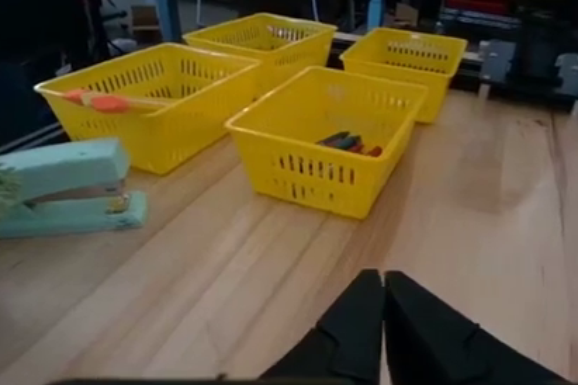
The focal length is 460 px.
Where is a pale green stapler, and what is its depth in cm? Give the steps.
Pixel: (78, 201)
Endpoints: (58, 145), (66, 232)
Span in pixels = √((66 - 58)² + (232 - 145)²) = 87 px
Real span ≈ 5.4 cm
Depth = focal length × real span / span in pixels = 460 × 5.4 / 87 = 28.6 cm
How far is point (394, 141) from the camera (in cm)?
30.1
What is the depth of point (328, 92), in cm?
41.5
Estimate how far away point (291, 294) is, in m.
0.259
